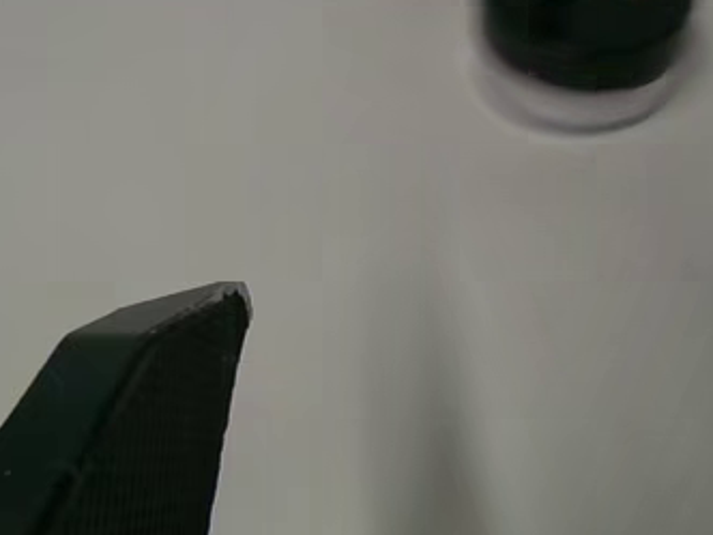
The distance between the lens and the spot at pixel (668, 151) is 19.2 cm.
The distance between the lens and the spot at pixel (527, 439) is 15.7 cm.
The distance between the lens and the spot at pixel (366, 503) is 15.4 cm.
The distance between the lens and the spot at pixel (645, 445) is 14.9 cm.
The distance between the lens and the spot at pixel (456, 125) is 20.7 cm.
The distance between the lens and the spot at pixel (600, 381) is 15.9 cm.
